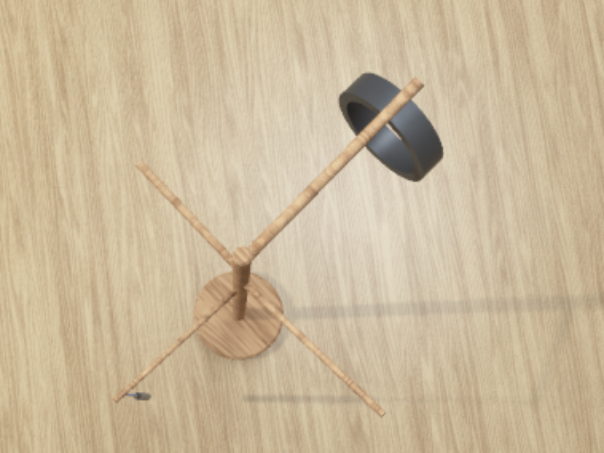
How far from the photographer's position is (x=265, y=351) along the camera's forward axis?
3.730 ft

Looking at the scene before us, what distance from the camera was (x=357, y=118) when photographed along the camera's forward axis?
778mm

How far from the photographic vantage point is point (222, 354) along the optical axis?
1.120 meters

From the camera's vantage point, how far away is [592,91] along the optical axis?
1234 mm

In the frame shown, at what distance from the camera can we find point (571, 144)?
1.218m

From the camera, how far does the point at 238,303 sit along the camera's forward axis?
0.944 m

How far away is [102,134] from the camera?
117.4 cm

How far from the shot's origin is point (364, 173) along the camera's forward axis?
1.189m

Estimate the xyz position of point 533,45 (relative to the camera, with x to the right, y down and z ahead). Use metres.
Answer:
(0.312, -0.243, 1.240)

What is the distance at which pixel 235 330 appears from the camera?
3.692ft
